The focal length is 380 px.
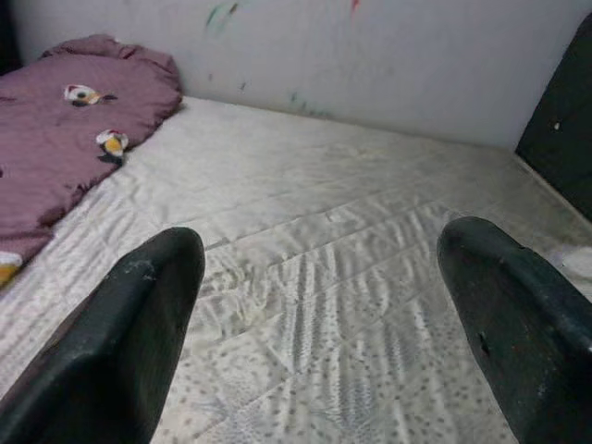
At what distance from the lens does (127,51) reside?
4.115 ft

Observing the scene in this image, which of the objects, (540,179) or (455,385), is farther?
(540,179)

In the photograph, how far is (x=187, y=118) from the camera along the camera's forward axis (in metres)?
1.18

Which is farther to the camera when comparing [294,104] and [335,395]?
[294,104]

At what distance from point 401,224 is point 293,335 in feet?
1.38

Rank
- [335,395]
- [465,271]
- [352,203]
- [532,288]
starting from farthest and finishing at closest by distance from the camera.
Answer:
1. [352,203]
2. [335,395]
3. [465,271]
4. [532,288]

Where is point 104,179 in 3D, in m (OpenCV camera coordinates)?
(-0.423, -0.090, 0.831)

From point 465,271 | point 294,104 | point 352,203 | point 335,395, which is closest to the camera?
point 465,271

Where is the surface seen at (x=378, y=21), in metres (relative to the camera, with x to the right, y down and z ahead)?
(0.263, -0.639, 1.208)

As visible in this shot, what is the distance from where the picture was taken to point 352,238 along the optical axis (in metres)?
0.79

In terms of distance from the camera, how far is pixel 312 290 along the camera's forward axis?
0.64 metres

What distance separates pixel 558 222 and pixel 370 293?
0.66 metres

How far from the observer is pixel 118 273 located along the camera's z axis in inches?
2.82

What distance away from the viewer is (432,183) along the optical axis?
106.2 cm

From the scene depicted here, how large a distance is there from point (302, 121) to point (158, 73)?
1.627 feet

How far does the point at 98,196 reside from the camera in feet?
2.54

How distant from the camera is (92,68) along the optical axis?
1.17 m

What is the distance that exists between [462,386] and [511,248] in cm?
54.1

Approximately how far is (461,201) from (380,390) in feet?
2.15

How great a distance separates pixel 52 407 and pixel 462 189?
1.13 m

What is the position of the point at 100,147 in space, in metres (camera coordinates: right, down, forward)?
(-0.463, -0.173, 0.888)

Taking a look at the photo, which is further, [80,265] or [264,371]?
[80,265]

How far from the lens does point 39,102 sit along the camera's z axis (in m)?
1.03
